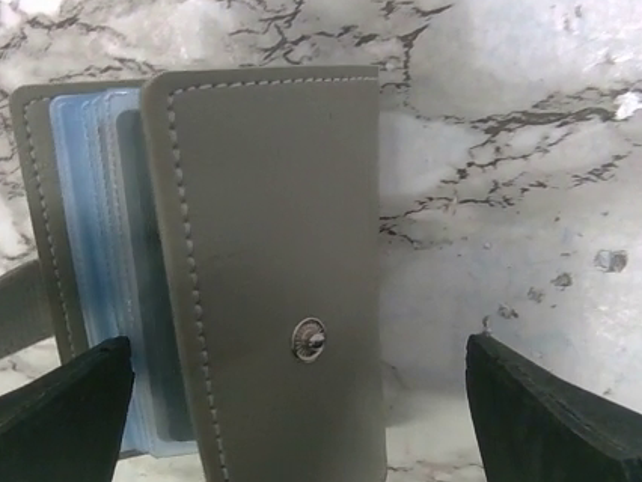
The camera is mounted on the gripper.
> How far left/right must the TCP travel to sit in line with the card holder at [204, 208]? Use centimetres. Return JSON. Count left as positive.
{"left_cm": 1.5}
